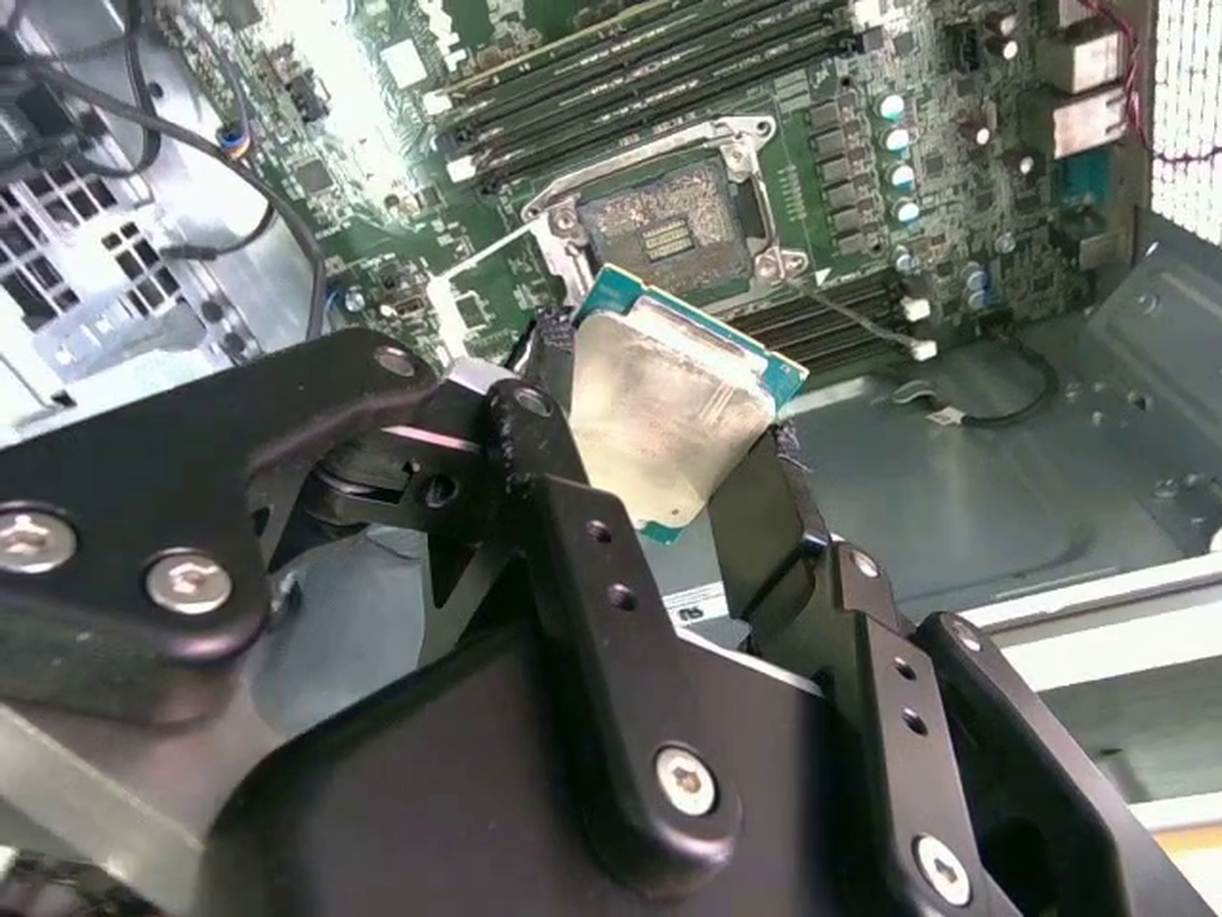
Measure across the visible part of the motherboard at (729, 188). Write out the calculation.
Physical size ≈ 31.8 cm
Endpoints: (279, 188), (1106, 188)
Size in pixels = 1106 − 279 = 827 px
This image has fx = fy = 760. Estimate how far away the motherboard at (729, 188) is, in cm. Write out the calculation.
Depth = focal length × physical size ÷ size in pixels = 760 × 31.8 ÷ 827 = 29.2 cm
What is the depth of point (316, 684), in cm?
31.1
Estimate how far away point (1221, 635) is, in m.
0.221
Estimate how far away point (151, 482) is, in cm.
6.7
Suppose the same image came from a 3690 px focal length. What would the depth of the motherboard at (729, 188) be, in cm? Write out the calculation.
Depth = focal length × physical size ÷ size in pixels = 3690 × 31.8 ÷ 827 = 141.9 cm
